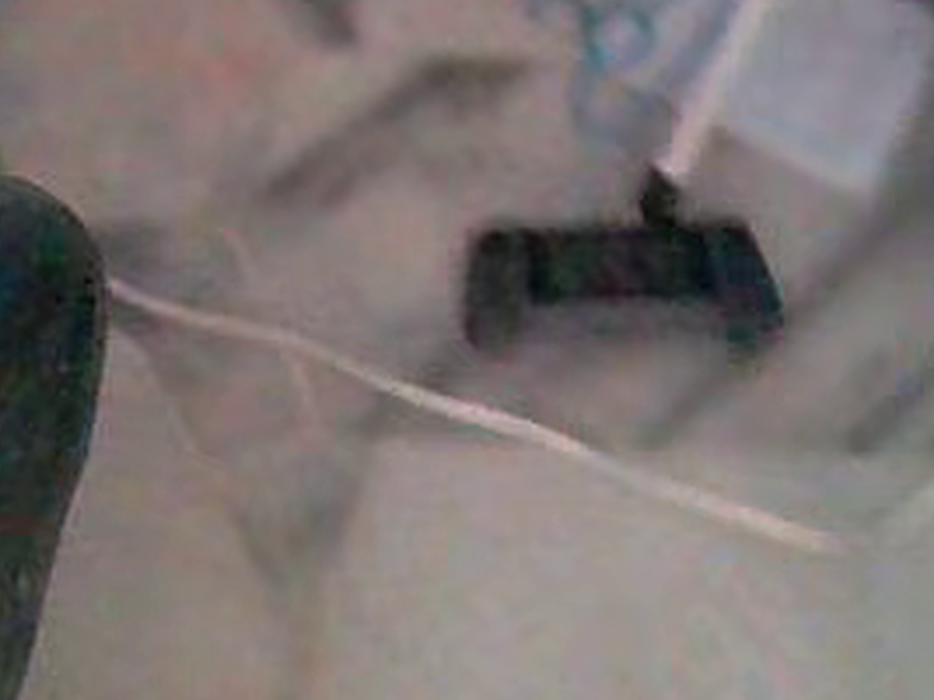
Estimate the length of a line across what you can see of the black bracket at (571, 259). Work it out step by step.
Actual size ≈ 19.7 cm
Edge pixels: (467, 259), (764, 259)
Size in pixels = 764 − 467 = 297 px
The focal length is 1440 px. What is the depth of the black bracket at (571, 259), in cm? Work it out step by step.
Depth = focal length × actual size ÷ size in pixels = 1440 × 19.7 ÷ 297 = 95.5 cm
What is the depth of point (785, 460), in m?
0.900
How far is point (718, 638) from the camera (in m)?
0.841
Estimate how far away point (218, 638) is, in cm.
83.8
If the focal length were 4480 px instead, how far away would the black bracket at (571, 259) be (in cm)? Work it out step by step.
Depth = focal length × actual size ÷ size in pixels = 4480 × 19.7 ÷ 297 = 297.2 cm
